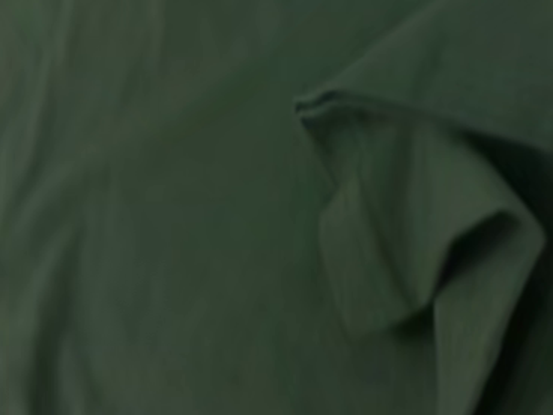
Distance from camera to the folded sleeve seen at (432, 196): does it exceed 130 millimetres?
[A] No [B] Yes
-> B
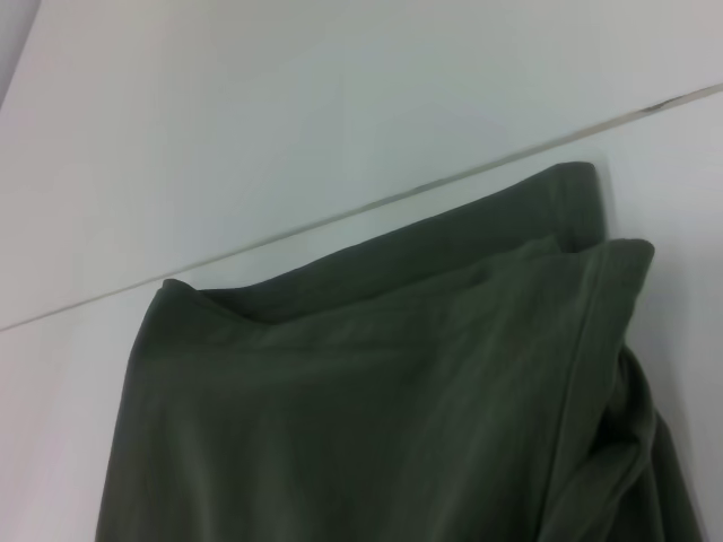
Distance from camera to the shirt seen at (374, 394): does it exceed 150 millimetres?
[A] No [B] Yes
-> B
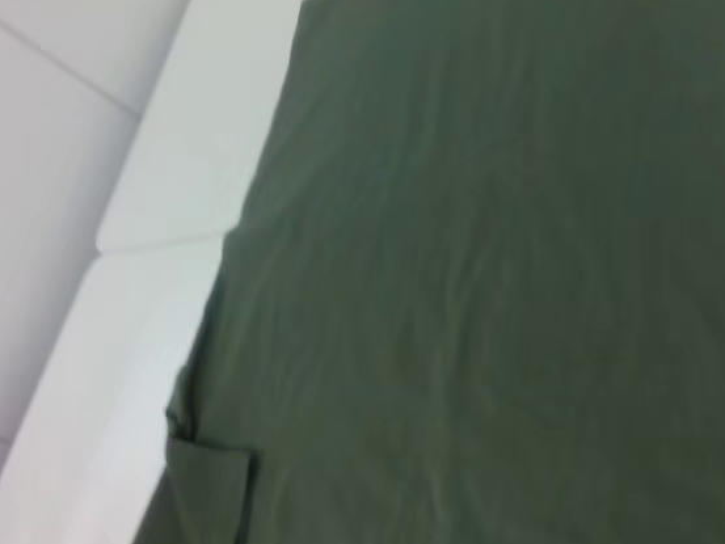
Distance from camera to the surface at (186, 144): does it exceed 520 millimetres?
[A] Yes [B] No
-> A
